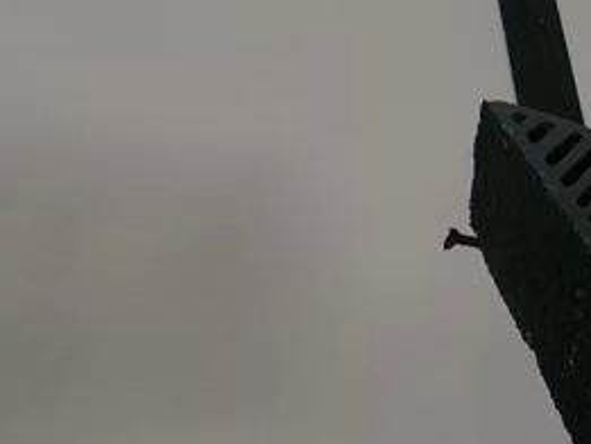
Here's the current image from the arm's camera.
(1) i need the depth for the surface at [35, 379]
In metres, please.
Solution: Looks like 0.286 metres.
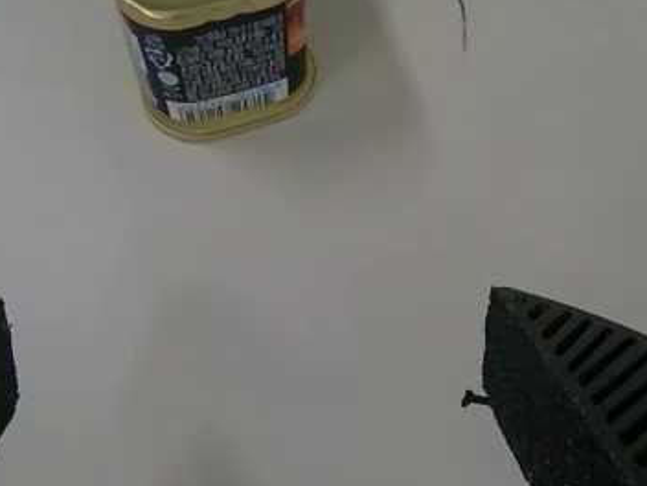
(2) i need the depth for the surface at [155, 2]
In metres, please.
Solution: Looks like 0.191 metres.
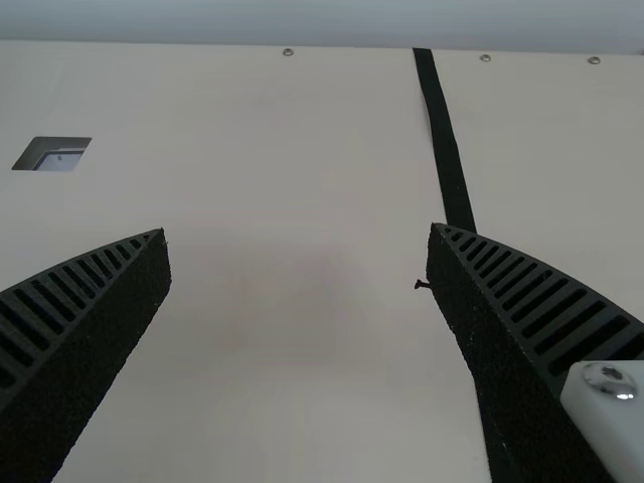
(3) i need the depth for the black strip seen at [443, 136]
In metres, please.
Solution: Looks like 0.426 metres.
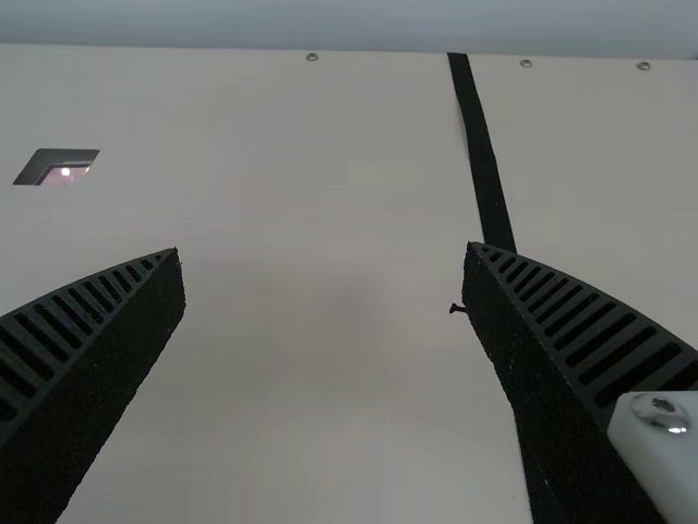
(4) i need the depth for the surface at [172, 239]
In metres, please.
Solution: Looks like 0.354 metres.
